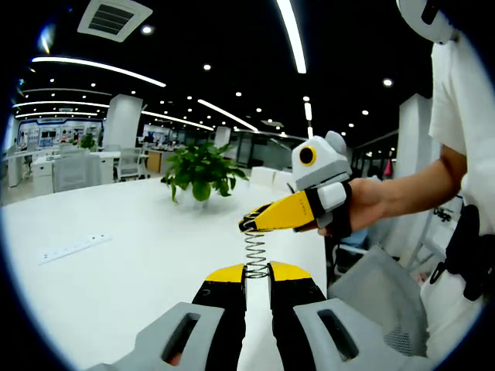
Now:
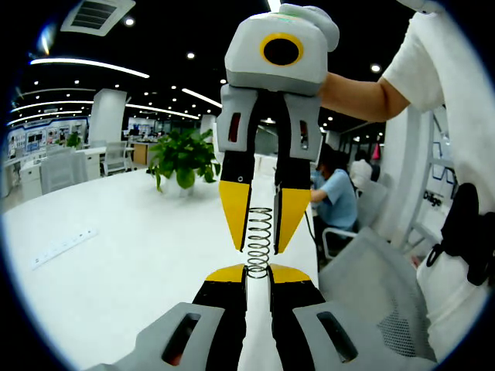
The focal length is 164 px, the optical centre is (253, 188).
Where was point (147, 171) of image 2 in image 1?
[162, 181]
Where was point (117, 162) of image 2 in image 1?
[130, 168]
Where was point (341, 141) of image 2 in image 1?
[354, 156]
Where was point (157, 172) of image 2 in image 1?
[173, 183]
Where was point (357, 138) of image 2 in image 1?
[370, 153]
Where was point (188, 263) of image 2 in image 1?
[201, 274]
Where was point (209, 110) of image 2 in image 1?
[224, 122]
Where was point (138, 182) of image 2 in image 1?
[153, 191]
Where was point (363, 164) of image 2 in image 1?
[375, 180]
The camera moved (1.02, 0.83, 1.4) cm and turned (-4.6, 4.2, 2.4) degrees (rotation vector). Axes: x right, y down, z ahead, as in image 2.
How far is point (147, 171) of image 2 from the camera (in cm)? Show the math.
In image 1: (162, 181)
Lens distortion: too large to triangulate
Estimated depth ~ 94.9 cm
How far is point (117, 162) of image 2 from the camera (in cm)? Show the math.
In image 1: (130, 168)
Lens distortion: too large to triangulate
Estimated depth ~ 207.2 cm
